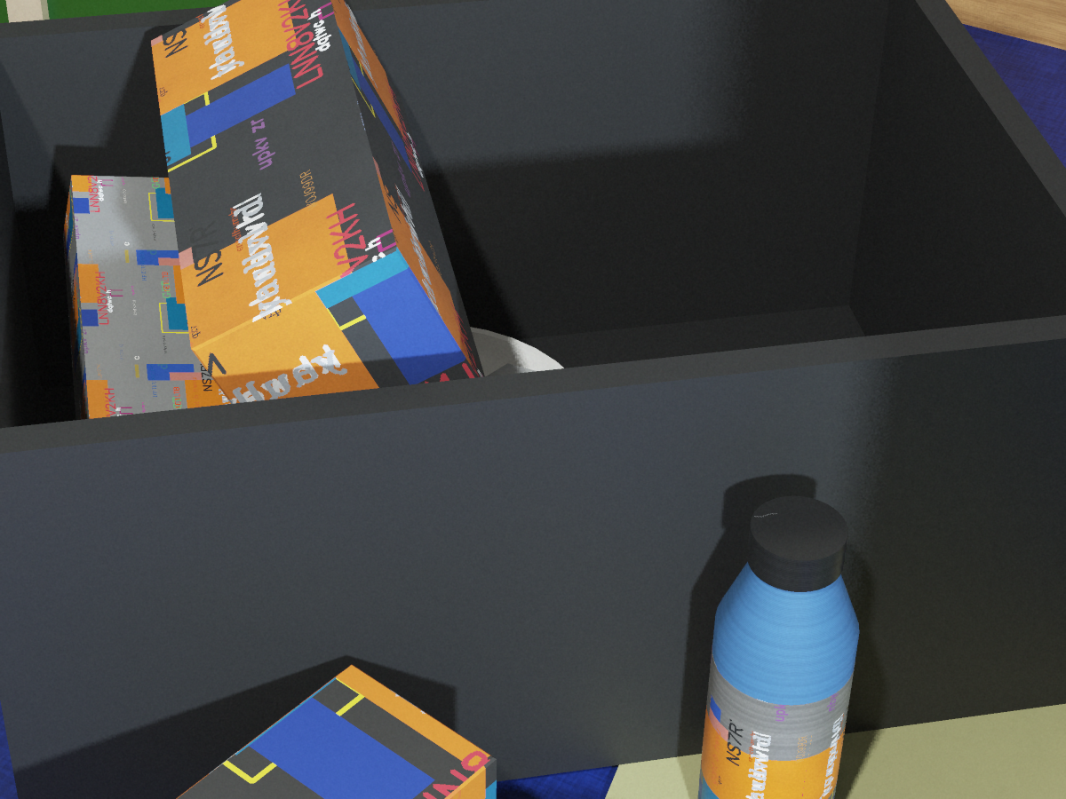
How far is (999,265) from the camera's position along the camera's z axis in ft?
2.693

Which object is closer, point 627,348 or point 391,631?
point 391,631

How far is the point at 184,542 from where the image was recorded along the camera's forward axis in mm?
683

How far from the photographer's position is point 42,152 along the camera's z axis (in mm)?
873

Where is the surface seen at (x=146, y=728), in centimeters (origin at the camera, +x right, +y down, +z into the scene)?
(-12.6, 10.8, 72.9)

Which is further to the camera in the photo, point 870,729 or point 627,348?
point 627,348

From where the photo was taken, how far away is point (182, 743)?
0.736m

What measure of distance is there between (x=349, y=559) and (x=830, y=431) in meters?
0.157

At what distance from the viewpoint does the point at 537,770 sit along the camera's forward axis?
0.779 meters

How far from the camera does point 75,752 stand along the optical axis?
729 millimetres

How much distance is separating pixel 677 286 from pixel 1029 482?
26.8cm

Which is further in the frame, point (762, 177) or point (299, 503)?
point (762, 177)

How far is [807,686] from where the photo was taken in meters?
0.696

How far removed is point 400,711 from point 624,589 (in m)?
0.086

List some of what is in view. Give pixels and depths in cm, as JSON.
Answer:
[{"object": "bottle", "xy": [782, 660], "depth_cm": 69.1}]

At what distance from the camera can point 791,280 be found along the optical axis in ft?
3.236

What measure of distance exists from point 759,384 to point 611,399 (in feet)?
0.155

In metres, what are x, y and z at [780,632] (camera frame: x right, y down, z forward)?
(0.076, 0.072, 0.688)
